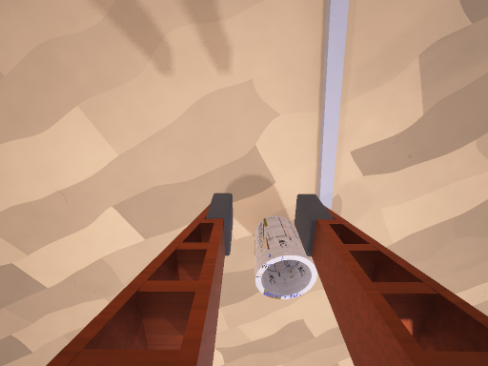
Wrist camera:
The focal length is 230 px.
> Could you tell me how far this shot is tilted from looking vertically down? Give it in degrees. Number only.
27
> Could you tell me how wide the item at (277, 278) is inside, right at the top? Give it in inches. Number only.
1.6
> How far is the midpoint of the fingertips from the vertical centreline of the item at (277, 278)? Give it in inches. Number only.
3.5
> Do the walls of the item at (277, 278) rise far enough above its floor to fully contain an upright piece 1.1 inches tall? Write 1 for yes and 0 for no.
1
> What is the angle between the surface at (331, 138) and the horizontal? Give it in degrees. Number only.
0
